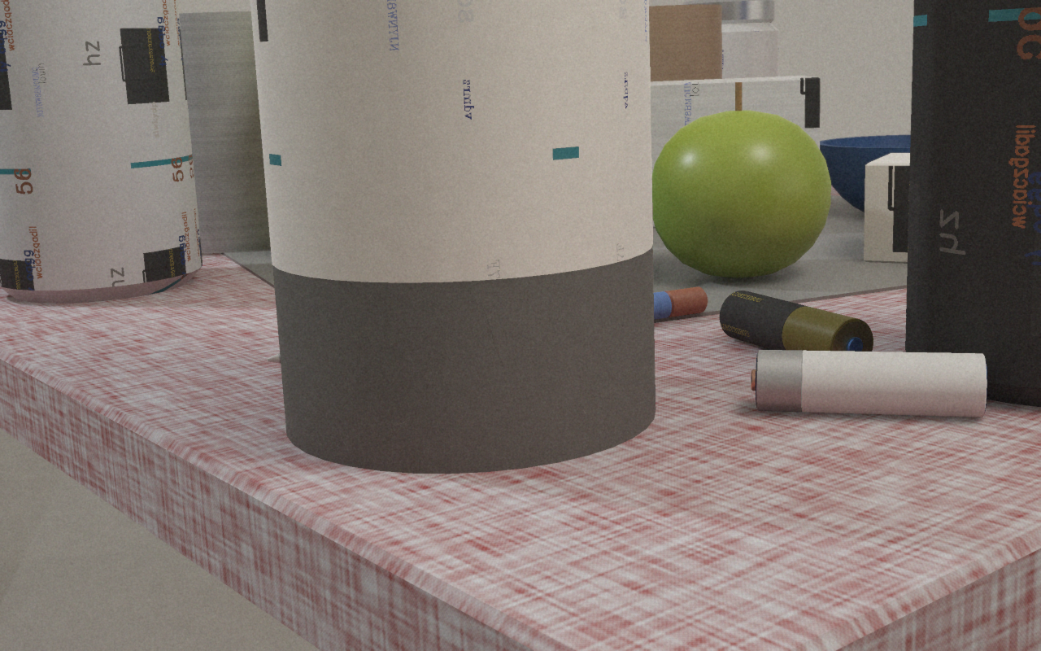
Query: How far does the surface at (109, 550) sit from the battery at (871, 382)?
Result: 2.187 metres
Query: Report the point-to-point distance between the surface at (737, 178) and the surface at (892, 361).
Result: 0.155 metres
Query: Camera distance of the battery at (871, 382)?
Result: 0.278 metres
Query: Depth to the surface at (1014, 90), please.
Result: 0.270 metres
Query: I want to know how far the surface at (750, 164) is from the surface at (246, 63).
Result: 0.252 metres
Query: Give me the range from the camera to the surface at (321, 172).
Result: 0.252 metres
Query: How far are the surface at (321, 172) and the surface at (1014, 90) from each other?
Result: 0.150 metres
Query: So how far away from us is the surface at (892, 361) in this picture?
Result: 0.279 metres
